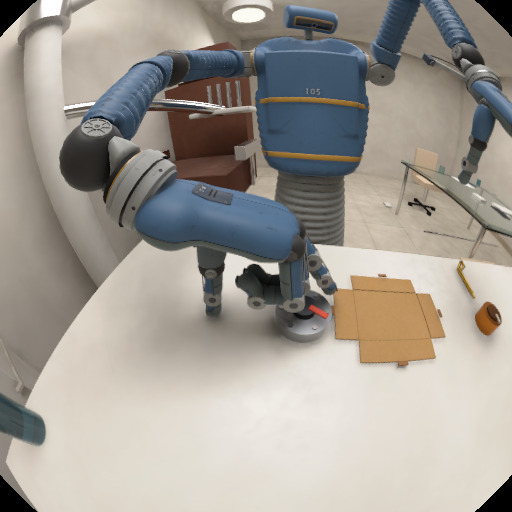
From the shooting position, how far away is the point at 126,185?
14.2cm

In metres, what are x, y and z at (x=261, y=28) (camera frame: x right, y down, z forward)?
(0.091, -3.774, 1.822)

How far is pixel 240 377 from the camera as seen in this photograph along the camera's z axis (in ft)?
0.82

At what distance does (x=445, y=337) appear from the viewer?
0.24m

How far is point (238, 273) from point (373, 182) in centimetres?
380.3

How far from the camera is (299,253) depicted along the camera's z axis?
0.19 meters

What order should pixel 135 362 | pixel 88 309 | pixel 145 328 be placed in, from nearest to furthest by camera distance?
pixel 135 362 → pixel 145 328 → pixel 88 309

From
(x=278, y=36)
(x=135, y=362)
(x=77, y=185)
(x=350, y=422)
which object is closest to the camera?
(x=77, y=185)

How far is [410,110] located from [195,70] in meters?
4.42

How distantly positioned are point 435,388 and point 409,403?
0.192 ft

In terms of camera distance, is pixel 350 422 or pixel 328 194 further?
pixel 328 194

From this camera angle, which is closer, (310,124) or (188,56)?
(188,56)

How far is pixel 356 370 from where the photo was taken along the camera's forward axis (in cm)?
23.7

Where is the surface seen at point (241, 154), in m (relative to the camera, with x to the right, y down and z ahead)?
(-0.079, -0.556, 1.015)

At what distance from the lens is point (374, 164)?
3.36 meters

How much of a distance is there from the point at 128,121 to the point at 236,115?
1343 mm

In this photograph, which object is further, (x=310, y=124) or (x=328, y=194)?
(x=328, y=194)

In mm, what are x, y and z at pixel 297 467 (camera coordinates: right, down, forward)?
(49, 250, 142)

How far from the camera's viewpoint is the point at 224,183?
3.213 ft

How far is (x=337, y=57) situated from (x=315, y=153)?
408 millimetres

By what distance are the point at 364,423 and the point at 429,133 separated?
4952 millimetres

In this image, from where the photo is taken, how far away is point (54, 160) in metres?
0.43

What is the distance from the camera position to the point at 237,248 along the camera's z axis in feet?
0.58
